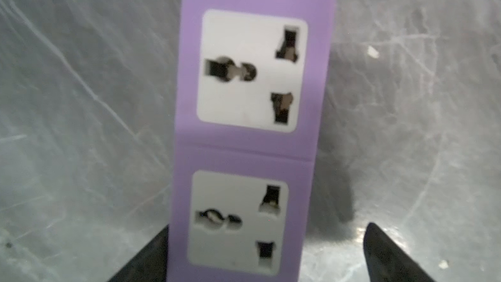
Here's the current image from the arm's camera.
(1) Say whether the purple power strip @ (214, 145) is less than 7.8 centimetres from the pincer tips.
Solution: yes
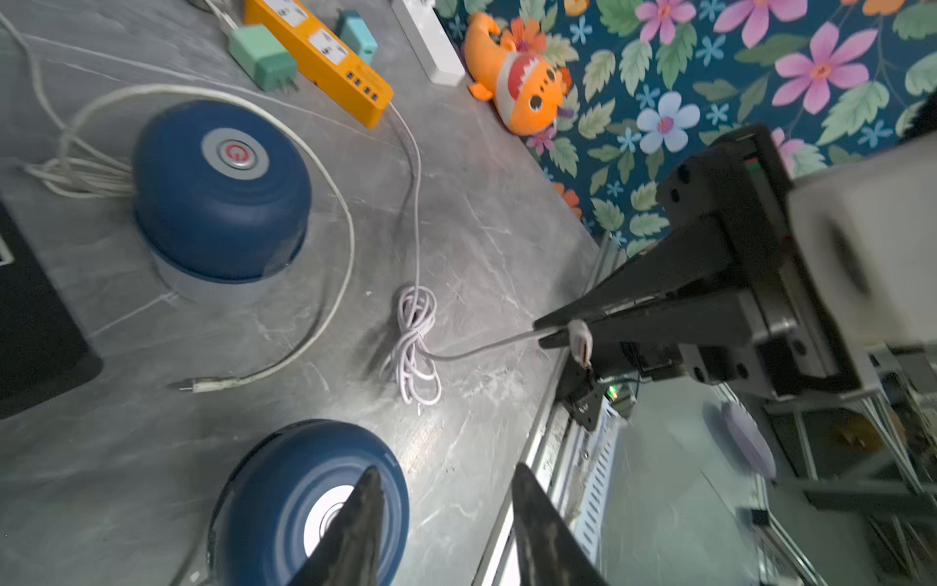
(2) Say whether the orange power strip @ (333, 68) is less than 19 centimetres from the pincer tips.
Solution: no
